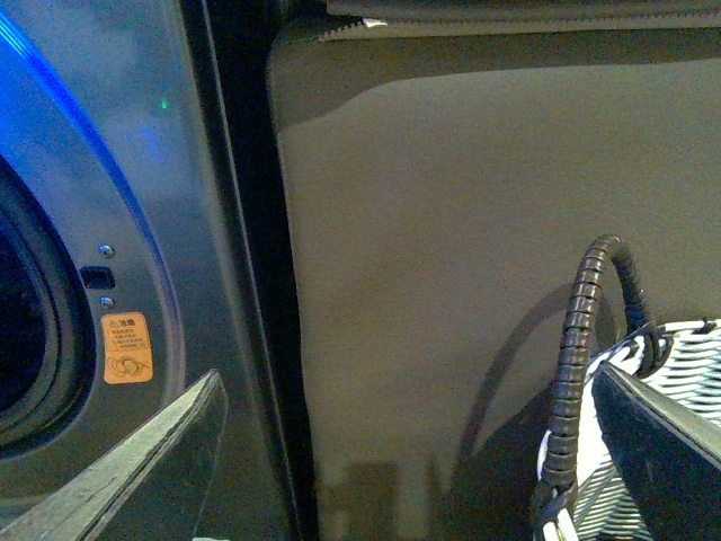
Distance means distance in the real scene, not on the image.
Input: need distance the spot at 603,432 to the spot at 301,516
Answer in a sentence.
Output: It's about 39.2 cm.
Input: need distance the spot at 460,185 to the spot at 65,17
Answer in a sentence.
Output: It's about 20.9 cm.
Input: need distance the spot at 532,241 to the spot at 133,72
Answer in a sentence.
Output: It's about 23.2 cm.
Input: How far is the spot at 301,516 from where the picture was taken? Answer in a sentence.
Output: The depth is 42.1 cm.
